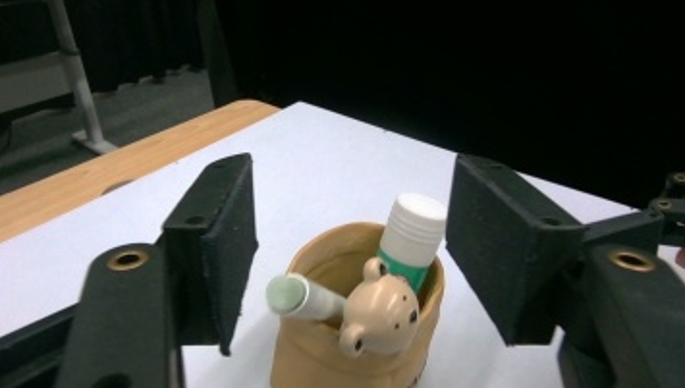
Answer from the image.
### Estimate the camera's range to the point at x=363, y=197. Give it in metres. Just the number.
0.376

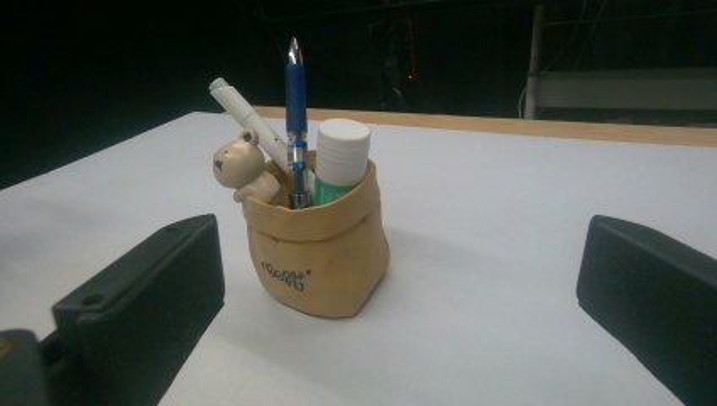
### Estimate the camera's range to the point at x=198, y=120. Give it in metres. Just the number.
0.627

